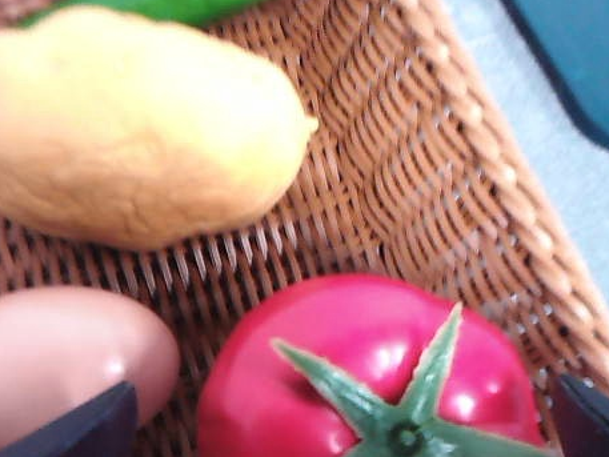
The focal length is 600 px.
Prompt: At which pixel can you see the tomato, and how far away, in meters?
Response: [371, 429], 0.117 meters

Prompt: Depth-wise, which is further back, pixel [349, 436] or pixel [208, 272]?
Response: pixel [208, 272]

Prompt: Quick one: depth of pixel [295, 208]? Report lengths in meters.
Response: 0.214

